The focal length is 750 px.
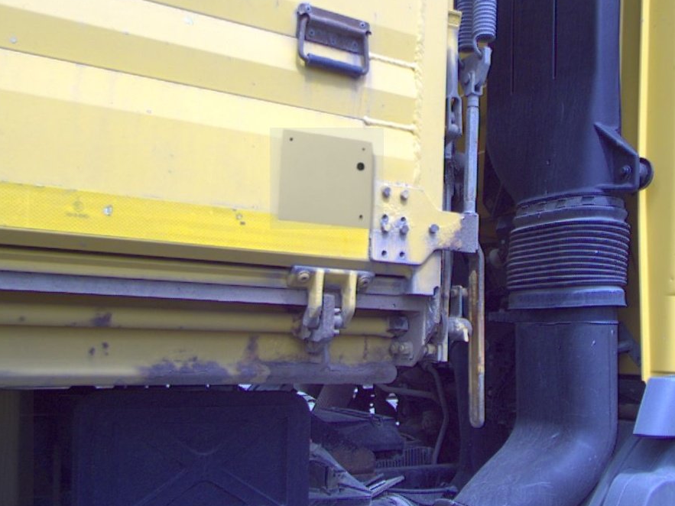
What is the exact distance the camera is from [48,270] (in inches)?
42.6

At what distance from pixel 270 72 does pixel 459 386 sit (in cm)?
128

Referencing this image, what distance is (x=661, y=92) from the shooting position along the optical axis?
5.28 feet

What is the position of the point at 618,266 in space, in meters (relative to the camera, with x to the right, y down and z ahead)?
(0.63, 0.03, 1.67)

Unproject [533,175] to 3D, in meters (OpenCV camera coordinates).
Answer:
(0.46, -0.17, 1.79)

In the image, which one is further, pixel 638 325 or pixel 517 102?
pixel 517 102

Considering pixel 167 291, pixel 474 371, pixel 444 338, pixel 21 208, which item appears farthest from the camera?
pixel 444 338

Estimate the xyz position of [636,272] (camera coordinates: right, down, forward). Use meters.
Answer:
(0.65, 0.04, 1.62)

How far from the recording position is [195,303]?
1.17 meters

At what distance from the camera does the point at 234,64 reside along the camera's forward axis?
3.86 ft

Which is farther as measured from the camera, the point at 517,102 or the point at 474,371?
the point at 474,371

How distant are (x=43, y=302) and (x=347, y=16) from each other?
0.66 meters

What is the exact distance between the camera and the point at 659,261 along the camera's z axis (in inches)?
64.7

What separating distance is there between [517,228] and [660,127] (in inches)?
14.4

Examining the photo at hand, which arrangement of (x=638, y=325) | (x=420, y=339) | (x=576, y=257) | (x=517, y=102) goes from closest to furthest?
(x=576, y=257) < (x=638, y=325) < (x=517, y=102) < (x=420, y=339)

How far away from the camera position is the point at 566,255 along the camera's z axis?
1.72 metres

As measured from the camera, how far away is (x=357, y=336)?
9.22 feet

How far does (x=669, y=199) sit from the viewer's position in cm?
162

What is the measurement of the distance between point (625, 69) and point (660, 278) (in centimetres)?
46

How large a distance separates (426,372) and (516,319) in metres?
0.85

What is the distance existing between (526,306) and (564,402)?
0.86 meters

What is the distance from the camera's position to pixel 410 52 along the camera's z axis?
137cm

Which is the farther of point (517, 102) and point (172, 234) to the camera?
point (517, 102)
